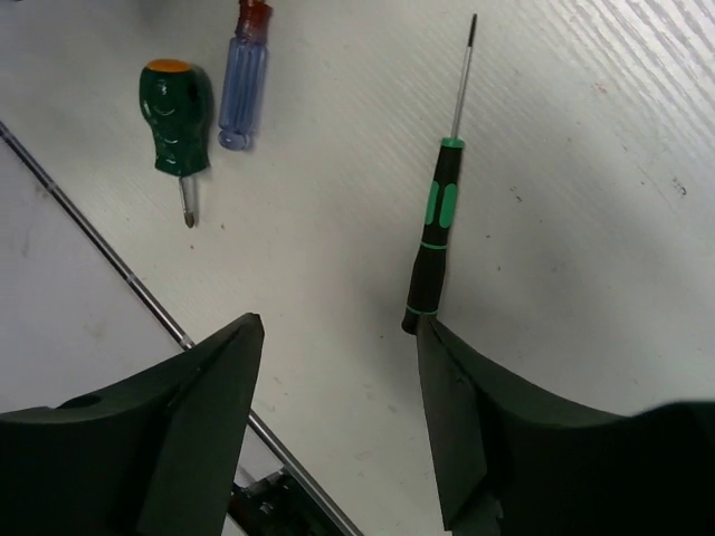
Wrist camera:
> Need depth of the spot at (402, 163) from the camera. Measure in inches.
About 8.4 inches.
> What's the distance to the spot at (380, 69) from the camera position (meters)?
Close to 0.203 meters.
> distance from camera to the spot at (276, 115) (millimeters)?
The depth is 234 millimeters.
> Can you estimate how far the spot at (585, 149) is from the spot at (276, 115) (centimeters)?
Straight line: 15.2 centimeters.
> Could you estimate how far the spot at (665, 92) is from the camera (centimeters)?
The depth is 16.2 centimeters.
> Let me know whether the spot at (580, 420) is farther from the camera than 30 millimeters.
Yes
